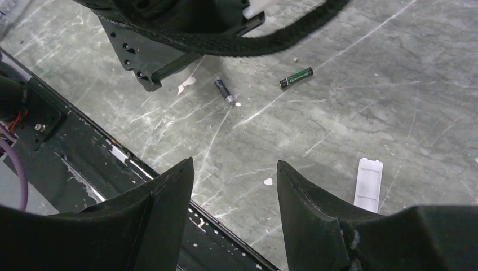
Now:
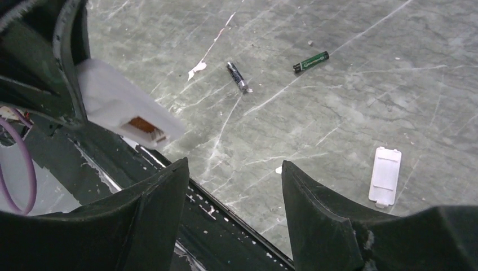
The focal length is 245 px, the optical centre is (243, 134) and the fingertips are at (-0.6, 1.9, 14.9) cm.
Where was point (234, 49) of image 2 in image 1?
[223, 65]
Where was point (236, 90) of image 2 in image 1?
[225, 104]
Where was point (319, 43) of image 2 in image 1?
[303, 60]
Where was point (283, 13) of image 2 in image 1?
[269, 31]
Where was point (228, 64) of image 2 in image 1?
[215, 79]
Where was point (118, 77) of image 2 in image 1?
[108, 91]
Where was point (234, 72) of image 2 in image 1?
[220, 88]
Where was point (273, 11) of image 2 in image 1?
[260, 29]
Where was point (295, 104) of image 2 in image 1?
[282, 118]
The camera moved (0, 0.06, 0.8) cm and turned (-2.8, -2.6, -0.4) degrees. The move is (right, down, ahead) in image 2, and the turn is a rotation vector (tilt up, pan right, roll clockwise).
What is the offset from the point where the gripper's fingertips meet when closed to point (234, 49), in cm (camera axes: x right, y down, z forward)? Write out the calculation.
Same point in image 1: (223, 65)
Lens distortion: small
Without the rotation = (223, 65) rotated by (2.8, 2.6, 0.4) degrees = (234, 52)
Parallax in y = 52 − 49 = 3 px, too small to triangulate
Depth by eye ≈ 32.8 cm
Right of the camera = (x − centre x) × depth ÷ focal length = (234 − 243) × 32.8 ÷ 245 = -1.2 cm
Down from the camera = (y − centre y) × depth ÷ focal length = (49 − 134) × 32.8 ÷ 245 = -11.4 cm
From the fingertips = (right, down, depth) − fingertips = (-1.2, -11.4, 32.8) − (-0.6, 1.9, 14.9) = (-0.6, -13.3, 17.9) cm
Between the fingers? no
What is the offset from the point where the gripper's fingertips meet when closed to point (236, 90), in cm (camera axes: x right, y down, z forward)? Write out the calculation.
Same point in image 1: (225, 104)
Lens distortion: small
Without the rotation = (225, 104) rotated by (2.8, 2.6, 0.4) degrees = (236, 92)
Parallax in y = 92 − 90 = 2 px, too small to triangulate
Depth by eye ≈ 31.6 cm
Right of the camera = (x − centre x) × depth ÷ focal length = (236 − 243) × 31.6 ÷ 245 = -0.9 cm
Down from the camera = (y − centre y) × depth ÷ focal length = (90 − 134) × 31.6 ÷ 245 = -5.7 cm
From the fingertips = (right, down, depth) − fingertips = (-0.9, -5.7, 31.6) − (-0.6, 1.9, 14.9) = (-0.3, -7.6, 16.7) cm
Between the fingers? no
